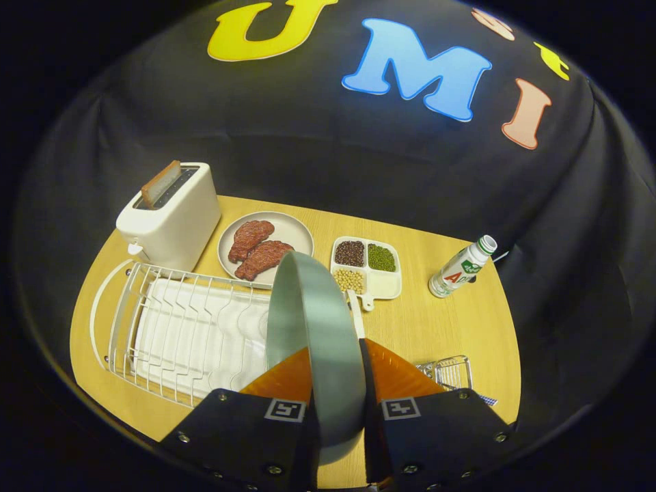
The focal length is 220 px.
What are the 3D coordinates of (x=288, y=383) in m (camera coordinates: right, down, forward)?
(-0.019, 0.070, 0.082)

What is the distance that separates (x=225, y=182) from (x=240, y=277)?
400 mm

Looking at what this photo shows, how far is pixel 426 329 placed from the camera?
0.401 m

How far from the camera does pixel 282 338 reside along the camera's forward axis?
21.8cm

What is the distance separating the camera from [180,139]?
1.552 feet

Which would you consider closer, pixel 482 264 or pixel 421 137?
pixel 482 264

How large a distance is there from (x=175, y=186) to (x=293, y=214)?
31.4cm

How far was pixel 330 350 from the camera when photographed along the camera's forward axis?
8.4 cm

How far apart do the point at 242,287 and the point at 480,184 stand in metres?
0.744

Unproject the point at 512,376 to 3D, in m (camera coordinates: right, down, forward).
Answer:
(0.447, 0.369, 0.308)

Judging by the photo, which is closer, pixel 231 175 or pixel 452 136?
pixel 452 136

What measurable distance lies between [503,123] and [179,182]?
824 millimetres

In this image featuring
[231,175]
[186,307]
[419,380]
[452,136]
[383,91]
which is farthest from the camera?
[231,175]

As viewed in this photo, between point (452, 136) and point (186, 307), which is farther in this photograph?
point (452, 136)

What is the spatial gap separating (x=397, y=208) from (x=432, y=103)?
400 millimetres

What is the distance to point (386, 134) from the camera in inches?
19.58

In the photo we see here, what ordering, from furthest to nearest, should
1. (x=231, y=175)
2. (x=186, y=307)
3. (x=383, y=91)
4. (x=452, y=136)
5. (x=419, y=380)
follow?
(x=231, y=175)
(x=452, y=136)
(x=383, y=91)
(x=186, y=307)
(x=419, y=380)

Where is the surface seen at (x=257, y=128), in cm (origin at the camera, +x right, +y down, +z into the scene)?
(-18.8, -35.2, 48.8)

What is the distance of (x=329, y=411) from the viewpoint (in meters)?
0.063

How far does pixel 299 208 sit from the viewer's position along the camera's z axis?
602 mm

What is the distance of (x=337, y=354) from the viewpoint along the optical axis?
0.083 m

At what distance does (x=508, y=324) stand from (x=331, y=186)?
68.8 cm

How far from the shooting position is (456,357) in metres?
0.289
